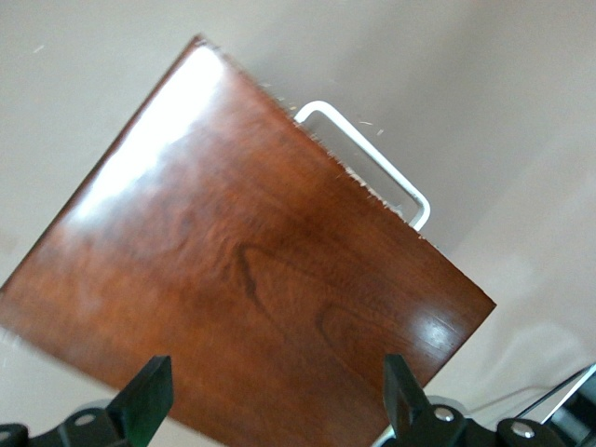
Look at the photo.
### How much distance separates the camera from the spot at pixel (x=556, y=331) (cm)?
Approx. 63.8 centimeters.

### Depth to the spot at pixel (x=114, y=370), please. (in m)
Approx. 0.285 meters.

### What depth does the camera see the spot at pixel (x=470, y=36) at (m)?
Approx. 0.480 meters.

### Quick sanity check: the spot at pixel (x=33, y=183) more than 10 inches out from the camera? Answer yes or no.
Yes.

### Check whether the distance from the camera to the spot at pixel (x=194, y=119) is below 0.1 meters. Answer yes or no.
No.

